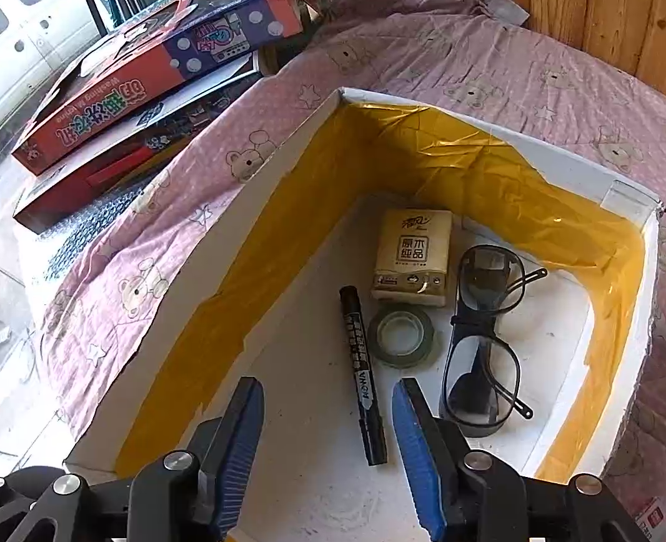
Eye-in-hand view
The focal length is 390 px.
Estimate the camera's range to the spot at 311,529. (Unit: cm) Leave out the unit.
22.2
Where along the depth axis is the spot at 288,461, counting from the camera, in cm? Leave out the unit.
25.0
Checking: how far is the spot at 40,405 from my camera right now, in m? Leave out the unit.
1.348
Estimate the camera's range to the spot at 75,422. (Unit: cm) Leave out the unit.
30.6
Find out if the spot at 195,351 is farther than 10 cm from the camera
yes
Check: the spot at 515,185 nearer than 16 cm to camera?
no
